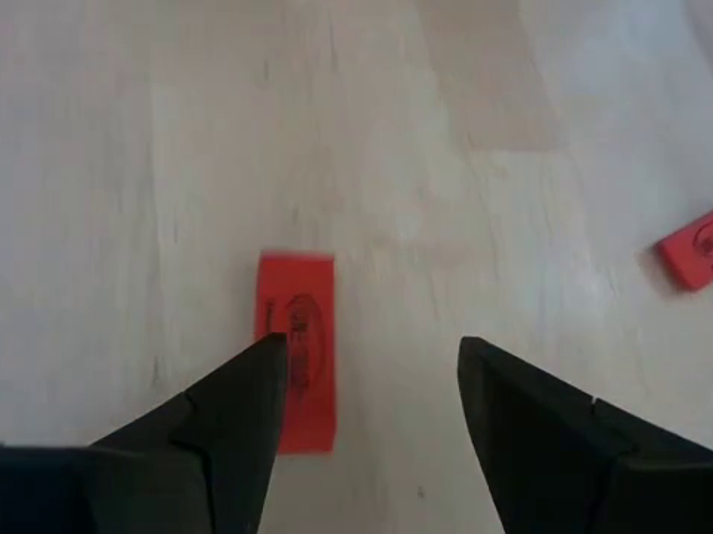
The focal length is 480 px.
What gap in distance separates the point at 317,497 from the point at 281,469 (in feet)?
0.037

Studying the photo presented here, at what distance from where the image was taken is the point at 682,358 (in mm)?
169

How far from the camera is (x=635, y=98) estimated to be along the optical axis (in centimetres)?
20.7

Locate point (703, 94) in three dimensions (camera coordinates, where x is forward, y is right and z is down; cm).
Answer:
(22.3, 15.4, -7.7)

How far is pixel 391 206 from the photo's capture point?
0.493 feet

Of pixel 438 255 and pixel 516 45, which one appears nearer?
pixel 438 255

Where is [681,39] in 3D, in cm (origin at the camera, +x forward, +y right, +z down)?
(23.2, 15.0, -10.6)

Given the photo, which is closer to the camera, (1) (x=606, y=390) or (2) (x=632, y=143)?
(1) (x=606, y=390)

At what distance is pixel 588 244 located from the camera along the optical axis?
0.172 m

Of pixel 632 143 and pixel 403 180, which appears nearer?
pixel 403 180

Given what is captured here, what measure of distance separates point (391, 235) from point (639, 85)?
0.471 ft

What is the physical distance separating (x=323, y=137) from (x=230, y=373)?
9.2 cm

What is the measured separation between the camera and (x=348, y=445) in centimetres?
12.3

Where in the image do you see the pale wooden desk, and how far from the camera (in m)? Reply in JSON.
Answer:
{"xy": [69, 177], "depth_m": 0.121}

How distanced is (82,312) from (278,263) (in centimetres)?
4.9

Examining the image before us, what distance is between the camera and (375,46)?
17.0cm

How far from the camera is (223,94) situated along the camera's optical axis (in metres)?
0.144

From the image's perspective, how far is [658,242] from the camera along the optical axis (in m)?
0.183
